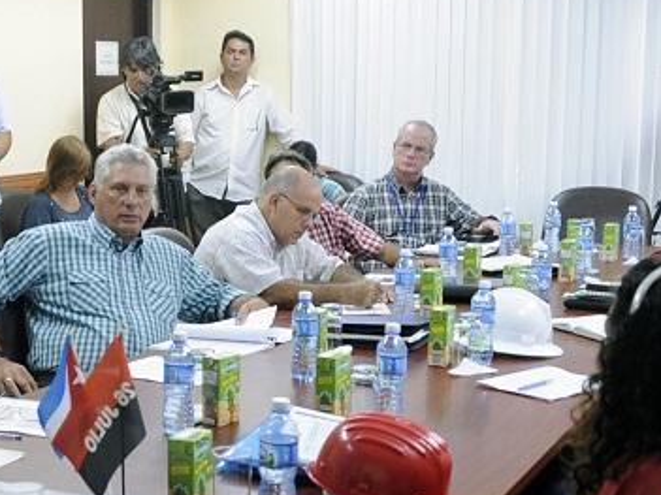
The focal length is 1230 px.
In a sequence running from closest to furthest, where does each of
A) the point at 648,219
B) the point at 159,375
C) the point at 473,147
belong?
the point at 159,375 < the point at 648,219 < the point at 473,147

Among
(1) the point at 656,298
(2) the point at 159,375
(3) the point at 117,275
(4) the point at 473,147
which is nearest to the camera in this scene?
(1) the point at 656,298

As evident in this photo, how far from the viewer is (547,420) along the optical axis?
2607mm

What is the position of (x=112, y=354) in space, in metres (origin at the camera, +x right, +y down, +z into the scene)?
(-0.33, 0.16, 1.86)

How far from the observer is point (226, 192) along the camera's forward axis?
696cm

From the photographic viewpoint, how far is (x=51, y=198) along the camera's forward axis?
4855mm

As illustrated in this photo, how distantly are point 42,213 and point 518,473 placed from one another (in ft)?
9.83

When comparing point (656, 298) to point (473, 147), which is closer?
point (656, 298)

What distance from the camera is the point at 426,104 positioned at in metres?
7.01

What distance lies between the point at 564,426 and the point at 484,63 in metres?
4.52

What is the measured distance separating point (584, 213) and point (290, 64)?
2.20m

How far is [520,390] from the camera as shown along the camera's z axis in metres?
2.84

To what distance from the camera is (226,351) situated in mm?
3143

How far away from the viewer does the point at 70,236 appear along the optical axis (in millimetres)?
3359

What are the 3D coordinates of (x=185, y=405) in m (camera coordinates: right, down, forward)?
(-0.29, 0.31, 2.42)

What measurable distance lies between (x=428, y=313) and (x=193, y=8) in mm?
4511

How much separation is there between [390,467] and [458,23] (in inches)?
206

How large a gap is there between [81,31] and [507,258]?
302 cm

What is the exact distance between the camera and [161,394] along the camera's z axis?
2.69 m

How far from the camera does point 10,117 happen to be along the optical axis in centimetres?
603

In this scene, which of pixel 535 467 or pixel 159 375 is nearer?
pixel 535 467

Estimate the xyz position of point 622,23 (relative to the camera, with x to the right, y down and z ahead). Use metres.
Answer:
(1.53, -1.17, 6.58)
